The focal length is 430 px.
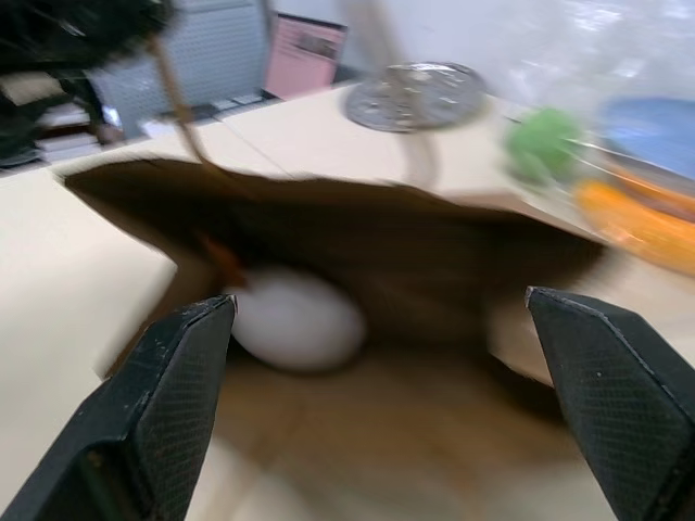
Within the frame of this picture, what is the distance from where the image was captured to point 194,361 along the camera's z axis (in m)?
0.076

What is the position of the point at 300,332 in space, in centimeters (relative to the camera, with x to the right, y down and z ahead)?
(-2.4, 4.0, 24.1)

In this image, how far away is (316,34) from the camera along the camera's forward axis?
2.946 feet

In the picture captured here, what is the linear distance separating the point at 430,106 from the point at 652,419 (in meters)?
0.592

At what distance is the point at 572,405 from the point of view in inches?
3.31

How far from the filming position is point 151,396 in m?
0.062

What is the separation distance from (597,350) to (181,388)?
2.83 inches

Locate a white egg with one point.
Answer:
(294, 319)

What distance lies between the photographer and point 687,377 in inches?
2.41

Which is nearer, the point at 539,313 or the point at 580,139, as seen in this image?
the point at 539,313

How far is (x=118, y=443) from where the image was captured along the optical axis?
0.056 metres

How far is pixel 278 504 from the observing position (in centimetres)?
21.2

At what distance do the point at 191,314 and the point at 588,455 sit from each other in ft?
0.262

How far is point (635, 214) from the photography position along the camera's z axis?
35.5 centimetres

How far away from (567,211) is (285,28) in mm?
833

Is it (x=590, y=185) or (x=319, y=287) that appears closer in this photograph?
(x=319, y=287)

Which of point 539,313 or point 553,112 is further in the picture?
point 553,112

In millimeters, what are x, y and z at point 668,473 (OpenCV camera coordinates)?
(46, 30, 60)
